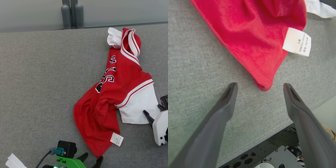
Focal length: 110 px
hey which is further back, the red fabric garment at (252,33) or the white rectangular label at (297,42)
the white rectangular label
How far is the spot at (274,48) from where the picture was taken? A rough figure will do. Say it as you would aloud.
twelve centimetres
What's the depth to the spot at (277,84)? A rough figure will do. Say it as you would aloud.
thirteen centimetres
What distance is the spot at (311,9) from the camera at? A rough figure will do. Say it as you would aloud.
fifteen centimetres
